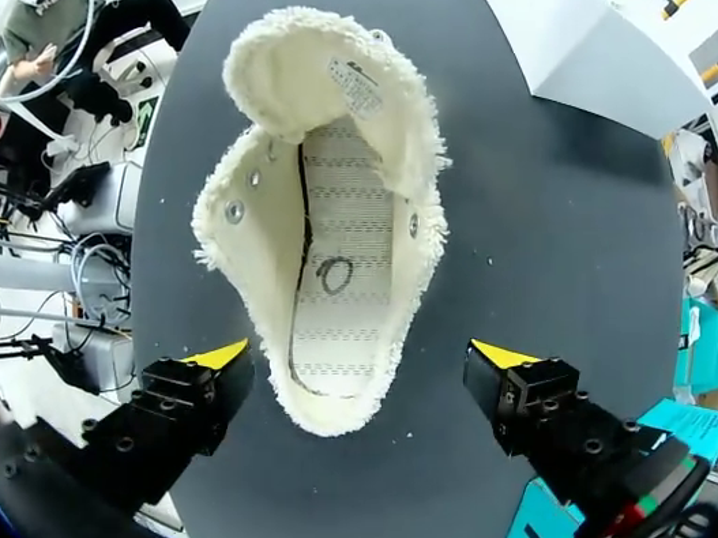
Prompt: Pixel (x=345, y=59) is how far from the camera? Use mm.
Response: 79 millimetres

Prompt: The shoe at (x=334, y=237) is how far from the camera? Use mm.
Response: 191 millimetres

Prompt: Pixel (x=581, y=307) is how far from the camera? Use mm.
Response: 202 millimetres

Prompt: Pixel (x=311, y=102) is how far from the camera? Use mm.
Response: 111 millimetres

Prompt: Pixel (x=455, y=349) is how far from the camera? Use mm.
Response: 198 millimetres

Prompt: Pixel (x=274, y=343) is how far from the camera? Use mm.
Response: 144 millimetres

